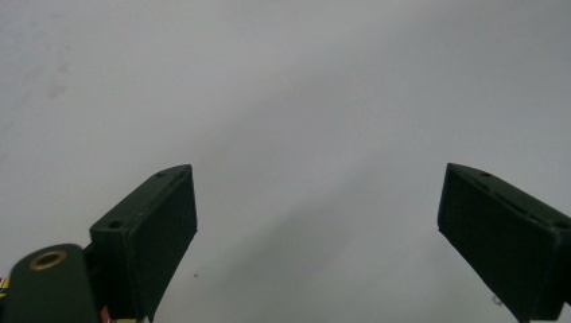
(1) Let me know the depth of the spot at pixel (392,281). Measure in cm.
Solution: 12.6cm.
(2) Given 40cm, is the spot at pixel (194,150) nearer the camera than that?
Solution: Yes.
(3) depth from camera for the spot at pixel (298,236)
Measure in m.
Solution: 0.138m.
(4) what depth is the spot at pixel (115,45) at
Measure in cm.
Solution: 21.7cm.
